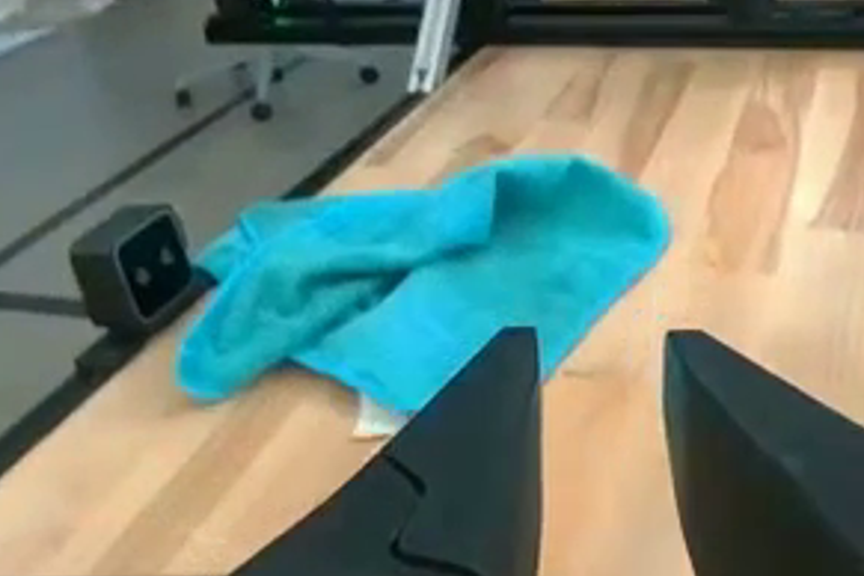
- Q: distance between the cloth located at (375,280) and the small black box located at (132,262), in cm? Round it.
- 11 centimetres.
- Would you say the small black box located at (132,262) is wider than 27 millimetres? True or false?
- True.
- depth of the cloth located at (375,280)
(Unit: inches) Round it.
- 18 inches.
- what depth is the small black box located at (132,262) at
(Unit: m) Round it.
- 0.44 metres.
